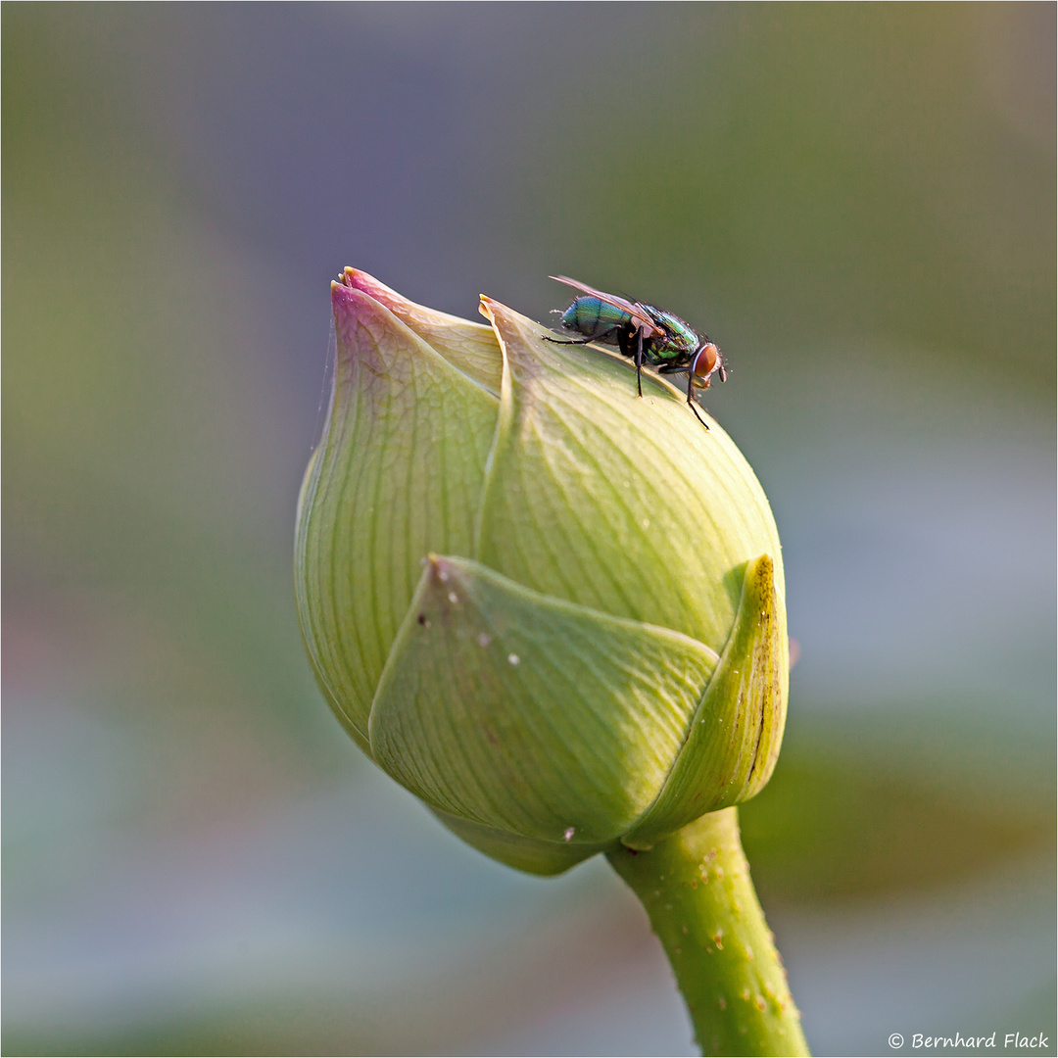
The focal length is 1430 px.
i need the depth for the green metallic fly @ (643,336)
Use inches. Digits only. 3
